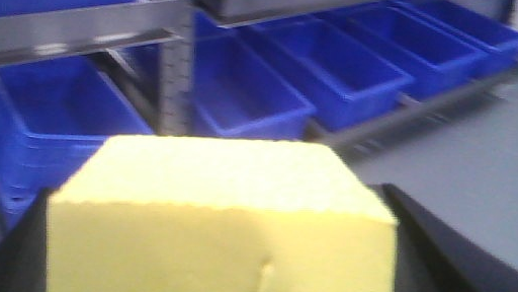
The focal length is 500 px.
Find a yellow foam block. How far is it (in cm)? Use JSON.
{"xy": [222, 253], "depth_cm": 8.0}
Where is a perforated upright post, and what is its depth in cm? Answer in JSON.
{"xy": [171, 60], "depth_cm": 120.6}
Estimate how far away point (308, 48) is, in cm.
217.5
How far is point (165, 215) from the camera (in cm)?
7.9
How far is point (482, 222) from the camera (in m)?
1.864
